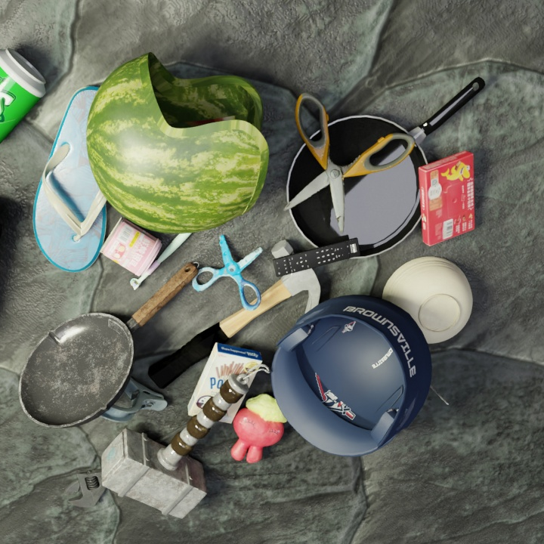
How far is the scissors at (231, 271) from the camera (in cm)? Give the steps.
Edges: (194, 277), (260, 301)
Physical size parallel to the image plane ≈ 11.3 cm
Size in pixels = √((260 − 194)² + (301 − 277)²) = 70 px
Focal length ≈ 690 px
Distance = focal length × physical size ÷ size in pixels = 690 × 11.3 ÷ 70 = 111.4 cm
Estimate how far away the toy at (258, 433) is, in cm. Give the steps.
Edges: (257, 395), (257, 462)
Physical size parallel to the image plane ≈ 11.7 cm
Size in pixels = 462 − 395 = 67 px
Distance = focal length × physical size ÷ size in pixels = 690 × 11.7 ÷ 67 = 120.5 cm
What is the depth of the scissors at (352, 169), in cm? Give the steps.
Edges: (295, 103), (412, 150)
Physical size parallel to the image plane ≈ 19.2 cm
Size in pixels = √((412 − 295)² + (150 − 103)²) = 126 px
Distance = focal length × physical size ÷ size in pixels = 690 × 19.2 ÷ 126 = 105.1 cm
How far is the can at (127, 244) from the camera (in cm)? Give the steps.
Edges: (109, 233), (153, 261)
Physical size parallel to the image plane ≈ 8.2 cm
Size in pixels = √((153 − 109)² + (261 − 233)²) = 52 px
Distance = focal length × physical size ÷ size in pixels = 690 × 8.2 ÷ 52 = 108.8 cm
